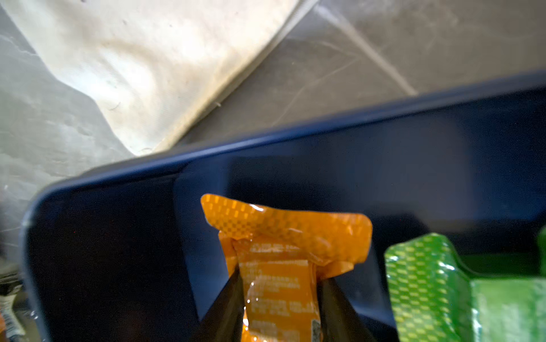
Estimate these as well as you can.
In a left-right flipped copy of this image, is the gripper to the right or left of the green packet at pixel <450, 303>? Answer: right
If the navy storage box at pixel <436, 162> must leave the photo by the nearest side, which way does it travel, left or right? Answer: right
